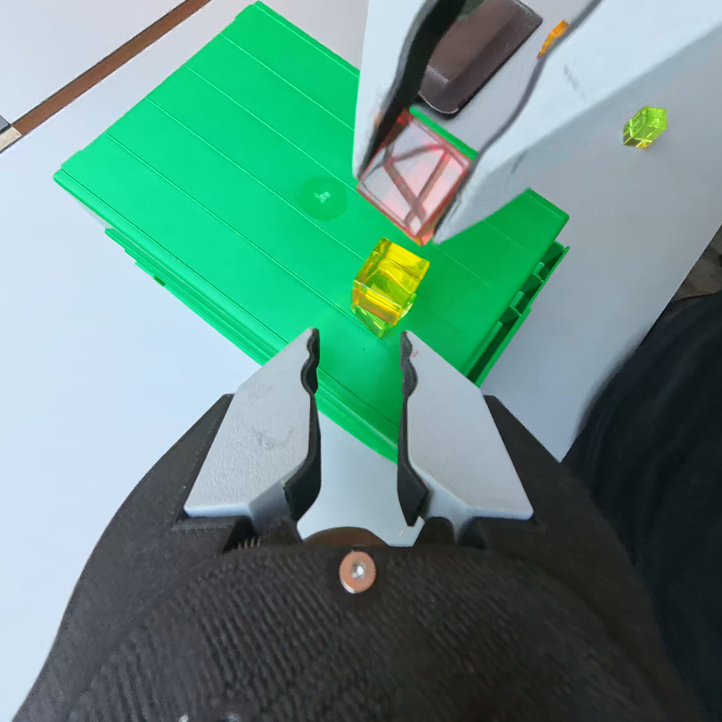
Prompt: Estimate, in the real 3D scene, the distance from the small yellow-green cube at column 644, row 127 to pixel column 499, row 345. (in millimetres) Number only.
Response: 323

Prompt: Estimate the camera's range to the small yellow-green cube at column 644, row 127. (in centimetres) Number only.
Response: 31.4

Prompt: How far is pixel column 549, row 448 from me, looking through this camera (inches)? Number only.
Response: 10.7

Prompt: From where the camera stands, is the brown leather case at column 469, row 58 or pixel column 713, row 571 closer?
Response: pixel column 713, row 571

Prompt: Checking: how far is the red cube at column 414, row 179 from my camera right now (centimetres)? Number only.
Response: 8.7

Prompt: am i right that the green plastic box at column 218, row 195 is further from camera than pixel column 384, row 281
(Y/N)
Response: Y.

